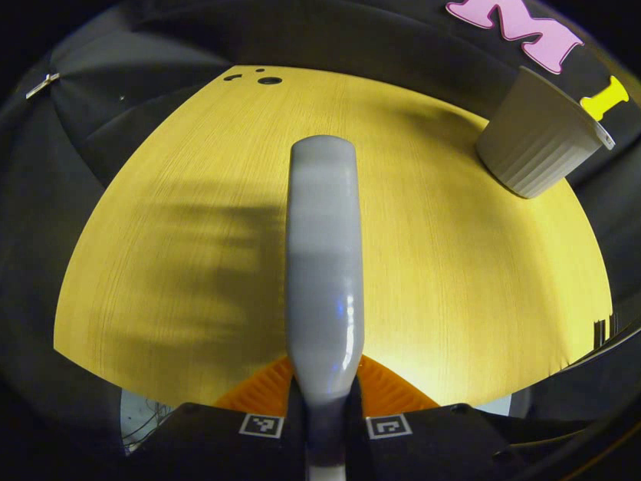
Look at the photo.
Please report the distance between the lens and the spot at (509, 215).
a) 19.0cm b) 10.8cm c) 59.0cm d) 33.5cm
d) 33.5cm
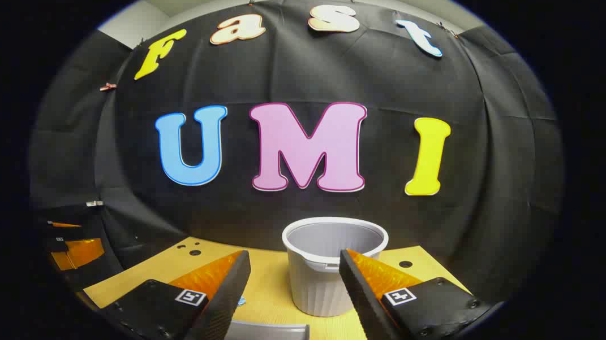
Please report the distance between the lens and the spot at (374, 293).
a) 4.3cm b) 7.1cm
b) 7.1cm
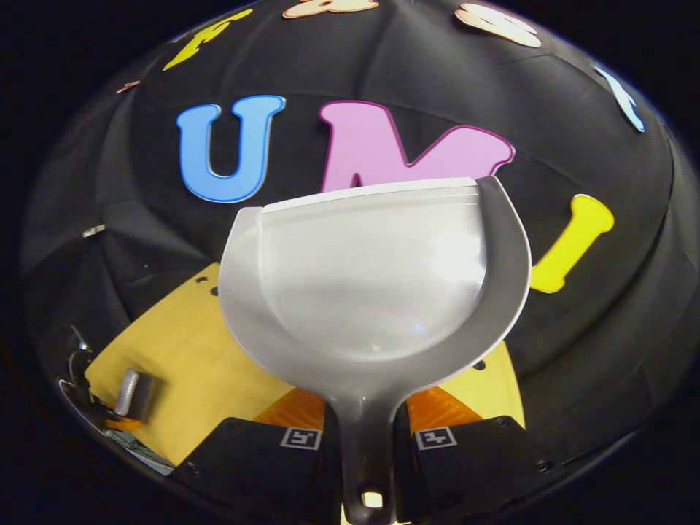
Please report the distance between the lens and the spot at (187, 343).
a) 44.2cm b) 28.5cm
a) 44.2cm
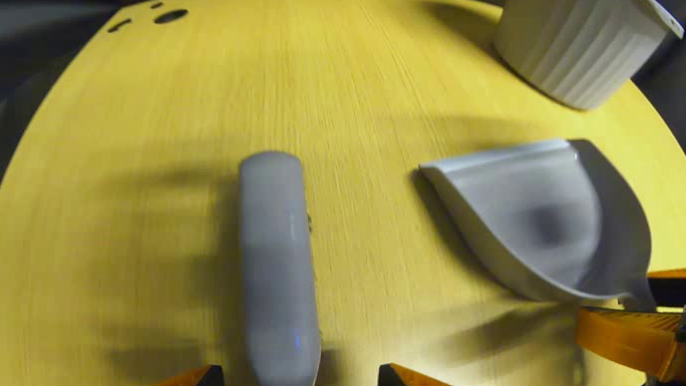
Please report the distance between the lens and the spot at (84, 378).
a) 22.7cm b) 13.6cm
b) 13.6cm
